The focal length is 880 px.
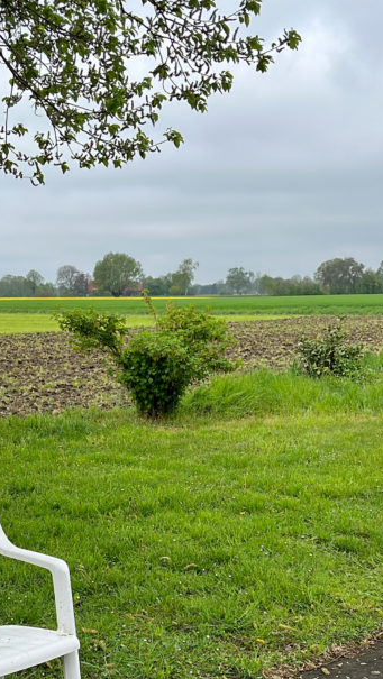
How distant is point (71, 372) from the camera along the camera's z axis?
20.0 m

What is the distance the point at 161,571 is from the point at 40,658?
2748 millimetres

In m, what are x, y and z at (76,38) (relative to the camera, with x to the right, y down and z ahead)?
(-1.02, -2.62, 8.31)

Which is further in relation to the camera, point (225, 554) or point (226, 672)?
point (225, 554)

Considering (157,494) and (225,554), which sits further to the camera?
(157,494)

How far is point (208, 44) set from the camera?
7807 mm

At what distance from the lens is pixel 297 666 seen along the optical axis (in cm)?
482

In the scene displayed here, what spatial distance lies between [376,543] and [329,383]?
883 centimetres

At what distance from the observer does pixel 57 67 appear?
8574mm

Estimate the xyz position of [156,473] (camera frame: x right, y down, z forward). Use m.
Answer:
(-0.35, 1.36, 8.85)

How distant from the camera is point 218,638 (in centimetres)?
511

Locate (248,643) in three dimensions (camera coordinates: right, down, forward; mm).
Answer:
(344, 1810, 5033)

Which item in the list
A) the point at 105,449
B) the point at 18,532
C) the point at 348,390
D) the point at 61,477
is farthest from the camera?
the point at 348,390

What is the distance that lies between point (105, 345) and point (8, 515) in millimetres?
5014

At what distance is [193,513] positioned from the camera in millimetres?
7491

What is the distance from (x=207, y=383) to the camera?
16.3 meters

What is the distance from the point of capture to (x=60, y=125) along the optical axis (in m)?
8.74

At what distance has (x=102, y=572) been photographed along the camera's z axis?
6.06m

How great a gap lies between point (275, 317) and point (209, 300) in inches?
778

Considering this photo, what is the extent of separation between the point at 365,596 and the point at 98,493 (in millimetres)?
2979

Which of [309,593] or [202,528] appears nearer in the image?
[309,593]

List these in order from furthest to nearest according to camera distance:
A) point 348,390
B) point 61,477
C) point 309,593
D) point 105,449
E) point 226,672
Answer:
point 348,390 > point 105,449 > point 61,477 > point 309,593 > point 226,672

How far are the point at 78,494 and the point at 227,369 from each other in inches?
196
